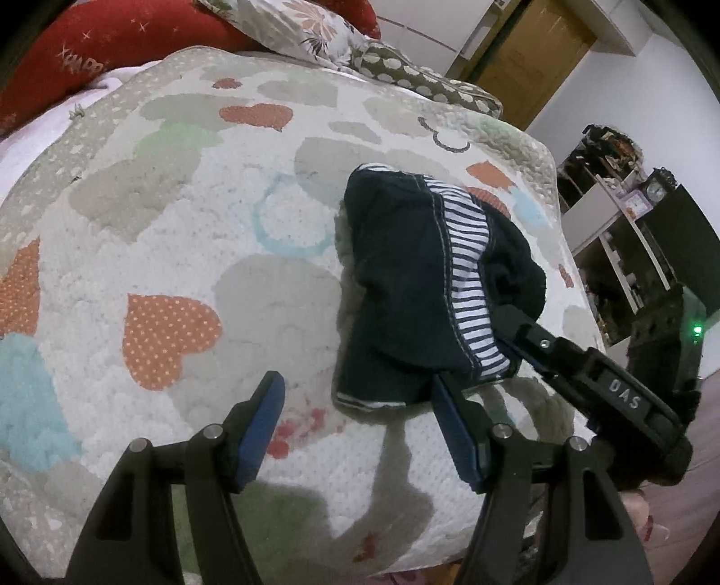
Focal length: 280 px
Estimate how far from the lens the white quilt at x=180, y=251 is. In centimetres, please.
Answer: About 14.6cm.
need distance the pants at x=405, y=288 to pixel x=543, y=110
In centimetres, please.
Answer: approx 333.7cm
